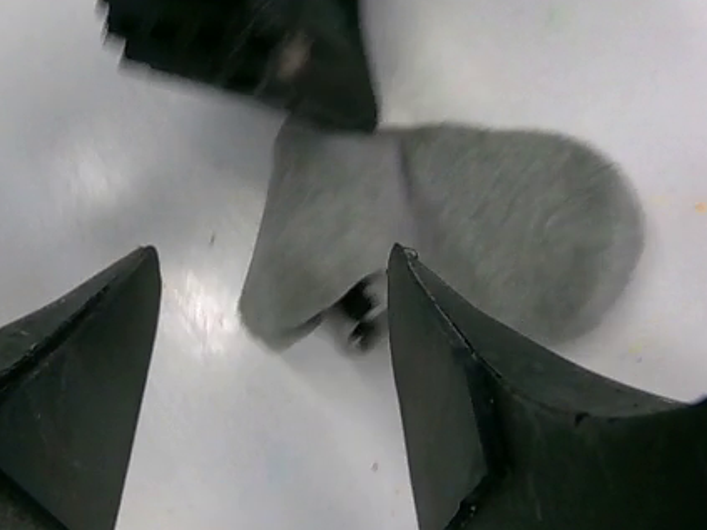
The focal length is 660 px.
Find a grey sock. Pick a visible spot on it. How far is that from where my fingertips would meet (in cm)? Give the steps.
Where the fingertips would meet: pixel (270, 267), depth ≈ 14.9 cm
Grey sock: pixel (523, 218), depth ≈ 24.5 cm
Ahead = object depth − fingertip depth = 24.5 − 14.9 = 9.6 cm
Right of the fingertips ≈ 9.1 cm
Down from the fingertips ≈ -0.6 cm
Distance = √(ahead² + right² + down²) = √(9.6² + 9.1² + (-0.6)²) = 13.2 cm
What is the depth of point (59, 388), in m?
0.089
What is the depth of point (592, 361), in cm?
23.7
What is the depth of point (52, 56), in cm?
28.3
